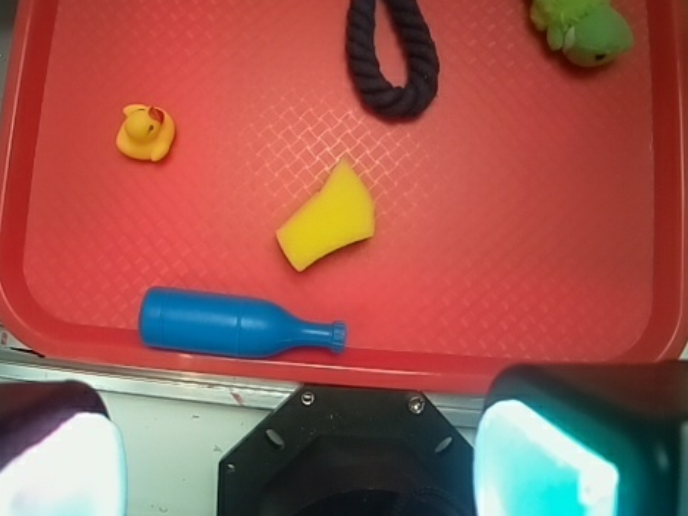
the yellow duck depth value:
26.4 cm.
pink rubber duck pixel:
Pink rubber duck not visible.
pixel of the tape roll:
Not found.
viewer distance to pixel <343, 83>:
29.0 cm.
